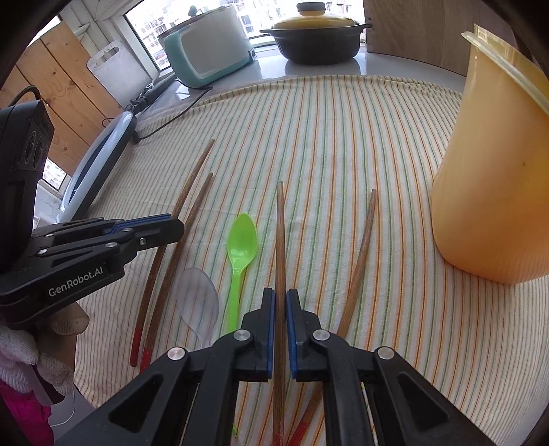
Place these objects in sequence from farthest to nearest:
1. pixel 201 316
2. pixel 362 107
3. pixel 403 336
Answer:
1. pixel 362 107
2. pixel 201 316
3. pixel 403 336

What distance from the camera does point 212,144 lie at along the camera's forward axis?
8.53 inches

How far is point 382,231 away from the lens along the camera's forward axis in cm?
14.0

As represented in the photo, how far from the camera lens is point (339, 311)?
127mm

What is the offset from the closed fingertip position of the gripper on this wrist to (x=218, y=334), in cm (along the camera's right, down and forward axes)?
(-4.3, 3.3, 0.9)

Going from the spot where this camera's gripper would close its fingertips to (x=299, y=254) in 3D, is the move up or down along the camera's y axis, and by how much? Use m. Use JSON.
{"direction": "up", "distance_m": 0.026}

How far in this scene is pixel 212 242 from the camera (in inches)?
6.60

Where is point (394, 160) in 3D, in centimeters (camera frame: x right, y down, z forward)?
(10.6, -7.1, 15.9)

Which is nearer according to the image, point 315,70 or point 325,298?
point 325,298

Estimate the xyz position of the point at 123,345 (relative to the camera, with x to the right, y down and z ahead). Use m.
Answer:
(-0.154, 0.107, 0.150)

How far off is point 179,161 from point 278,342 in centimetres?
22.1

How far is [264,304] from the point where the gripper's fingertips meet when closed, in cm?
2.8

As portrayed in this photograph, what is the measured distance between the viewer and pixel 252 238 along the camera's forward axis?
15.4 cm

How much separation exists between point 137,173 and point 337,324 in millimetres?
300

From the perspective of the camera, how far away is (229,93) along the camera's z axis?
0.254 metres

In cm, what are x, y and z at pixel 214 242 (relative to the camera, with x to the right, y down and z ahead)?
(-5.1, 0.3, 16.7)

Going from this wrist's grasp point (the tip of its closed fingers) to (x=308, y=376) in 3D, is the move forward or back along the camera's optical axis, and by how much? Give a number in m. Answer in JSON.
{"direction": "back", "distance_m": 0.063}

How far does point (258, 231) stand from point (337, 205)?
0.209 ft

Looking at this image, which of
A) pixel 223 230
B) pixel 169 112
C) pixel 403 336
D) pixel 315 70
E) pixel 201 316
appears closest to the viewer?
pixel 403 336

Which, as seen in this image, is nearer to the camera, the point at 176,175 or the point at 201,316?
the point at 201,316

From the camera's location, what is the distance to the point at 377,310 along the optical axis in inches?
4.77

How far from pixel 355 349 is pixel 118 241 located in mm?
131

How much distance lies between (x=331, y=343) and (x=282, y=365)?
52 millimetres

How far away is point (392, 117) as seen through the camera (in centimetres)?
17.9

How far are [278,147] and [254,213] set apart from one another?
75 mm

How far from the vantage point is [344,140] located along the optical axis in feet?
0.583

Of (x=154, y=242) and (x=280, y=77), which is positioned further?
(x=280, y=77)
